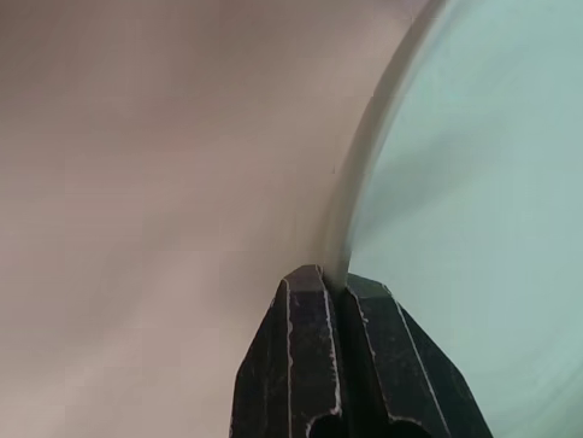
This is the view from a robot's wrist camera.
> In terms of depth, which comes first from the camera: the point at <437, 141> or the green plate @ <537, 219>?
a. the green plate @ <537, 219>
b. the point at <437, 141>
b
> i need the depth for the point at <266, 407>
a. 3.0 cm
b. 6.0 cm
b
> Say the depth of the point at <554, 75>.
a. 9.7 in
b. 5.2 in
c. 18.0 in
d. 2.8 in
b
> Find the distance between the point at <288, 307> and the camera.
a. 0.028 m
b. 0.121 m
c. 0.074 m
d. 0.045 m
c
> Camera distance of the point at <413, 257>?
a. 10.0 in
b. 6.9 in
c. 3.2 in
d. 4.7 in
d
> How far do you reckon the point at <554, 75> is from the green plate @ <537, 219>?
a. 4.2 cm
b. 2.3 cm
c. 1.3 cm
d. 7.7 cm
a
